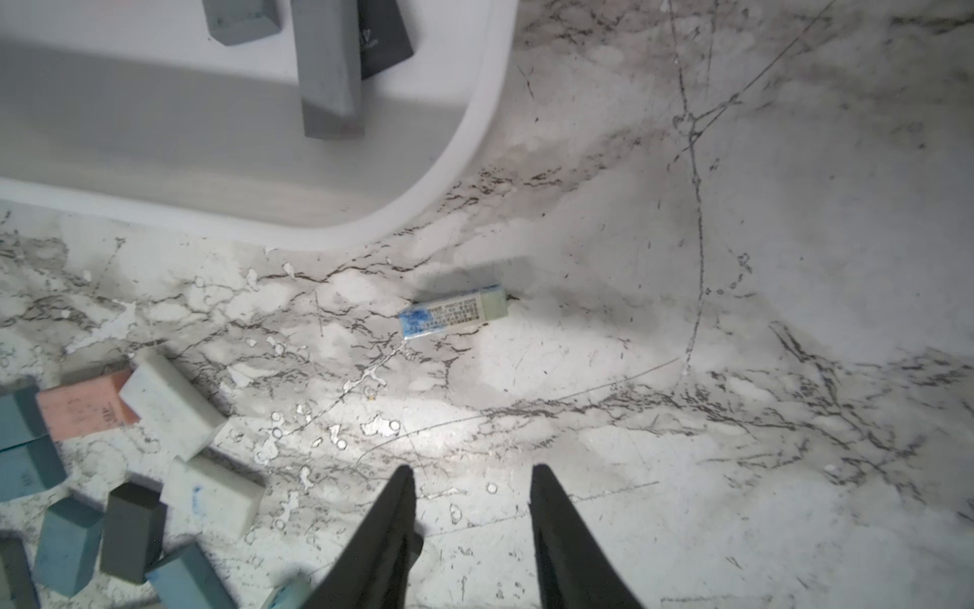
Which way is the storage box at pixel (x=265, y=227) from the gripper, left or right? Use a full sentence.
Measured against the claw, the storage box at pixel (x=265, y=227) lies left.
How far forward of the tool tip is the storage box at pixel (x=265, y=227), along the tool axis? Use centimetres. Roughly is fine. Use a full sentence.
The along-axis distance from the fingertips to the storage box at pixel (x=265, y=227) works out to 2 centimetres.
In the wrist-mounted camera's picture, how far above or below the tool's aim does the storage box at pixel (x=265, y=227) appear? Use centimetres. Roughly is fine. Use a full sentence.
In the wrist camera image, the vertical offset of the storage box at pixel (x=265, y=227) from the gripper's pointing line is 6 centimetres up.
